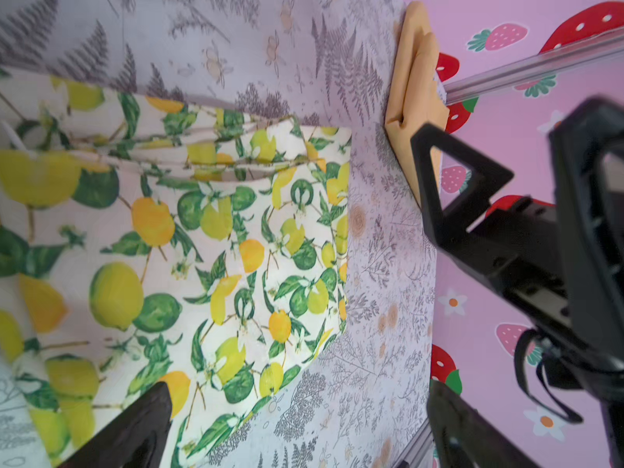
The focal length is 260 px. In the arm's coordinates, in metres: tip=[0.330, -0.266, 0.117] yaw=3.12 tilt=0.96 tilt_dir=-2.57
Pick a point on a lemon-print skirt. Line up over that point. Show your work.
Lemon-print skirt: pixel (146, 223)
Spot straight below the gripper: (198, 341)
Error right in the image ≈ -0.026 m
Error up in the image ≈ 0.059 m
Image right, in the arm's axes = (cos(yaw), sin(yaw)) = (cos(3.12), sin(3.12)) = (-1.000, 0.022)
Image up, in the arm's axes = (-sin(yaw), cos(yaw)) = (-0.022, -1.000)
Move = error right * image right + error up * image up = -0.026 * (-1.000, 0.022) + 0.059 * (-0.022, -1.000) = (0.025, -0.060) m
Goal = tip + move = (0.330, -0.266) + (0.025, -0.060) = (0.355, -0.326) m
Distance to move = sqrt(0.025^2 + (-0.060)^2) = 0.065 m
Already lined up (within 0.02 m)? 0.065 >= 0.02, so no
